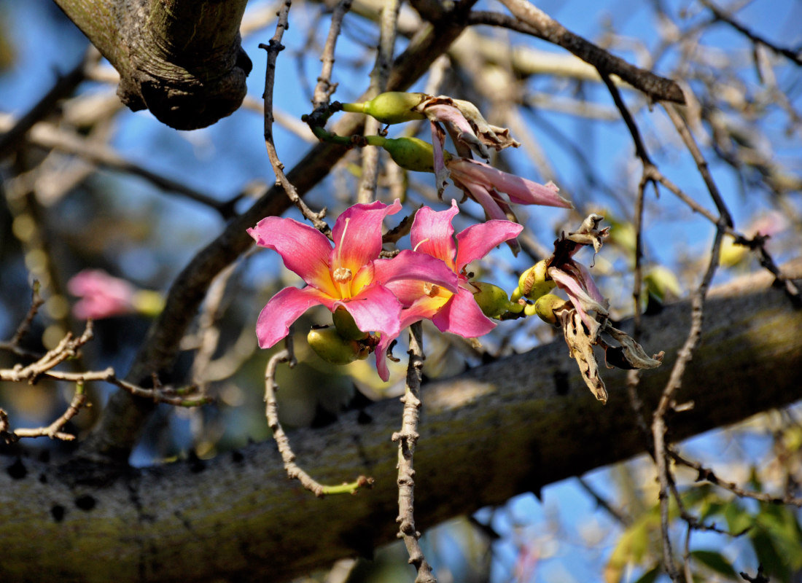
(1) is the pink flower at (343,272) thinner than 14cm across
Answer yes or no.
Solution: Yes.
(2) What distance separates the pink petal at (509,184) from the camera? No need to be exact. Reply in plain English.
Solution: The camera is separated from the pink petal at (509,184) by 66cm.
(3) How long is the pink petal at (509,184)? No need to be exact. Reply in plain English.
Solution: Tip to tip, the pink petal at (509,184) measures about 8cm.
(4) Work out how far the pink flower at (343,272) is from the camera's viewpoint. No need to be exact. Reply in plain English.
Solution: The pink flower at (343,272) has a depth from the camera of 61cm.
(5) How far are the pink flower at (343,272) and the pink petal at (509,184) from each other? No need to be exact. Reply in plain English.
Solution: The pink petal at (509,184) lies at a distance from the pink flower at (343,272) of about 12cm.
